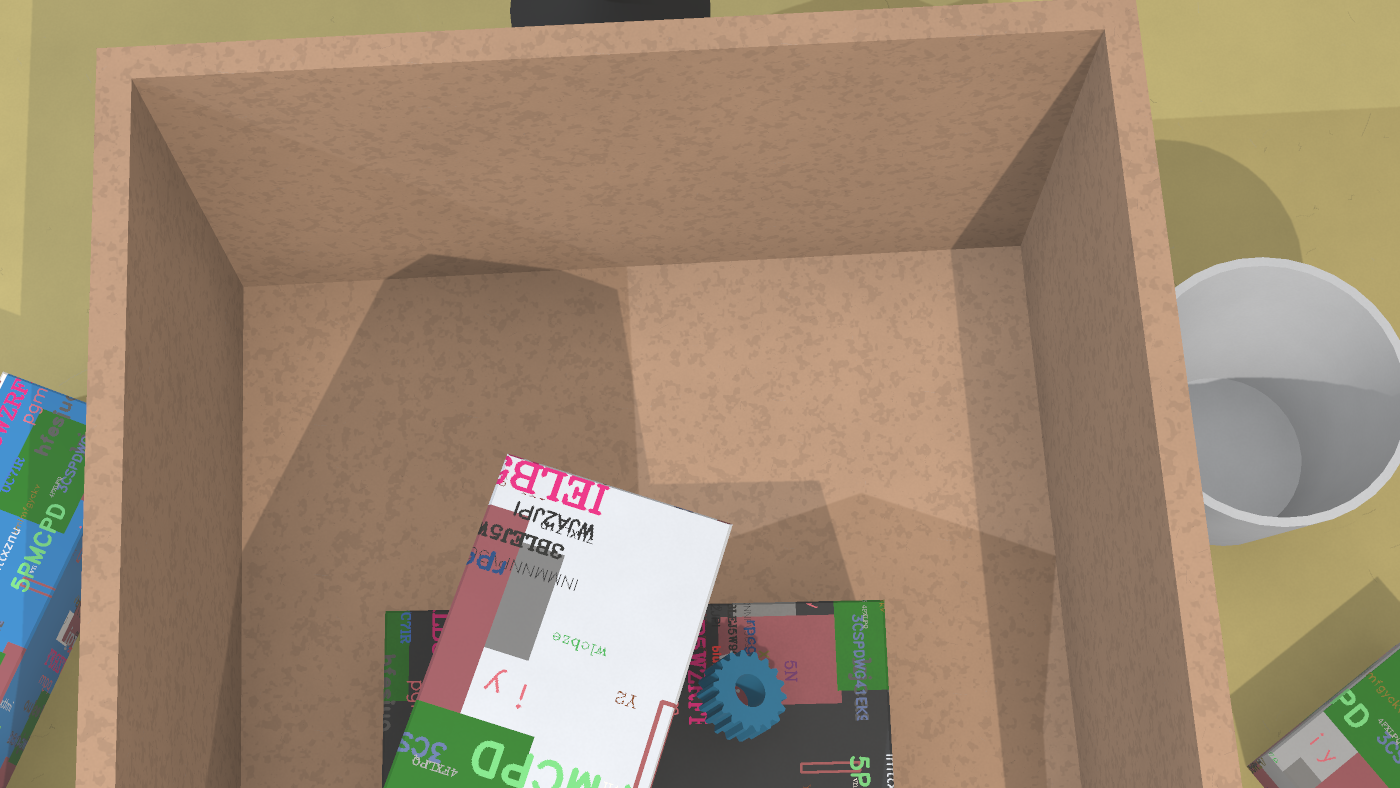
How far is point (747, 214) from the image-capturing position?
74.9cm

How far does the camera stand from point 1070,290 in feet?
2.311

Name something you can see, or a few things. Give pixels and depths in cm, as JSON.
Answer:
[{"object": "gear", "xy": [727, 700], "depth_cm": 65.5}]

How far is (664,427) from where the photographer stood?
770 mm

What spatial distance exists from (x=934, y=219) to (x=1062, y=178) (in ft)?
0.218

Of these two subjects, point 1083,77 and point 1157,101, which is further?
point 1157,101

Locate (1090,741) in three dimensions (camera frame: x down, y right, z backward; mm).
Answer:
(113, 127, -712)

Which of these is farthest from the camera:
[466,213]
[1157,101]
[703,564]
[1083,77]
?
[1157,101]

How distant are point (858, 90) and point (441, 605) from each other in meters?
0.230

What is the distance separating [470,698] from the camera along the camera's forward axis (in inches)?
23.45

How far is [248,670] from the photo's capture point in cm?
74.2

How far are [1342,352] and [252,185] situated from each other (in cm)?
36.1

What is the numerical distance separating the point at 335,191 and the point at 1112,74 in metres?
0.251

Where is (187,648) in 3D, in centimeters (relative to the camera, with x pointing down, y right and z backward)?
(7.7, -15.4, -65.9)

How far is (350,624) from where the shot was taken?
2.452 feet

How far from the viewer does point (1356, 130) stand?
810 mm

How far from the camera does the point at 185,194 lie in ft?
2.273

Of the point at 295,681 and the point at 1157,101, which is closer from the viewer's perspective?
the point at 295,681
